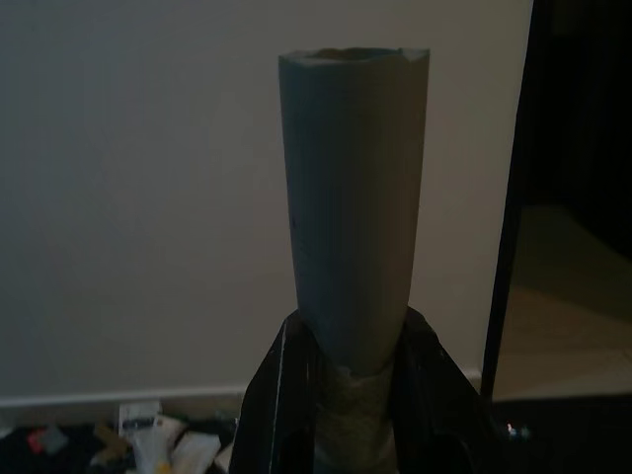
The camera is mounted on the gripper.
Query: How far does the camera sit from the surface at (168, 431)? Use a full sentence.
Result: In camera coordinates, the surface at (168, 431) has a depth of 847 mm.
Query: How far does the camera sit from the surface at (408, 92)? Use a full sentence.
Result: In camera coordinates, the surface at (408, 92) has a depth of 60 mm.
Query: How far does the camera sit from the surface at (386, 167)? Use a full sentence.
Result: In camera coordinates, the surface at (386, 167) has a depth of 62 mm.
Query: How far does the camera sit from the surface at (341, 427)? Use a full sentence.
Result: In camera coordinates, the surface at (341, 427) has a depth of 85 mm.
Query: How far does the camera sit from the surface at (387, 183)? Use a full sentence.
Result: In camera coordinates, the surface at (387, 183) has a depth of 63 mm.
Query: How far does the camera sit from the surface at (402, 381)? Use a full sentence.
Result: In camera coordinates, the surface at (402, 381) has a depth of 79 mm.
